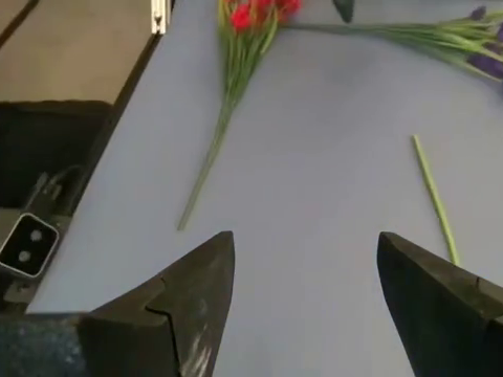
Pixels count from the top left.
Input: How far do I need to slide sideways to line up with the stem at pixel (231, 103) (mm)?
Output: 64 left
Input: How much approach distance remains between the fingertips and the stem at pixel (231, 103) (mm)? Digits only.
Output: 288
